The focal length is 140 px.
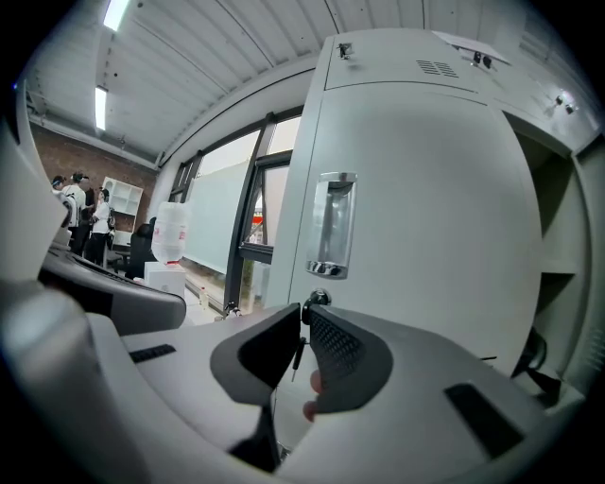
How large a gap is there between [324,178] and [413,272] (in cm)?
12.7

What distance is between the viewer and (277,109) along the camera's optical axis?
1.307m

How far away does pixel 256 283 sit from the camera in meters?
1.355

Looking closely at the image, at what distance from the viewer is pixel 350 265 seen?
0.416ft

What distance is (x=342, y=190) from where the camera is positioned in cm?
13.9

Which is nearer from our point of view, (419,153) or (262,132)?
(419,153)

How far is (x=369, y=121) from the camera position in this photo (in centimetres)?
13.7

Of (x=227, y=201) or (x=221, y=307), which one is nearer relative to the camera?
(x=221, y=307)

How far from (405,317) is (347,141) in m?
0.191

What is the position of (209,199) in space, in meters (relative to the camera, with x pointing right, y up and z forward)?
(-1.269, 0.490, 1.656)

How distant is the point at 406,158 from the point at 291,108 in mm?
1811

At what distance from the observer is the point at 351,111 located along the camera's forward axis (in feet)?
0.489

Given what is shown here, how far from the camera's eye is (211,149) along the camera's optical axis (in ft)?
6.501

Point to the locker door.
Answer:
(416, 218)

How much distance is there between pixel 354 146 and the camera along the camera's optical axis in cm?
14.1

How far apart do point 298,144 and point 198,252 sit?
2.008 m

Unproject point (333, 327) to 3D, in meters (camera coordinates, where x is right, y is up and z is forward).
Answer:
(0.017, -0.055, 0.077)
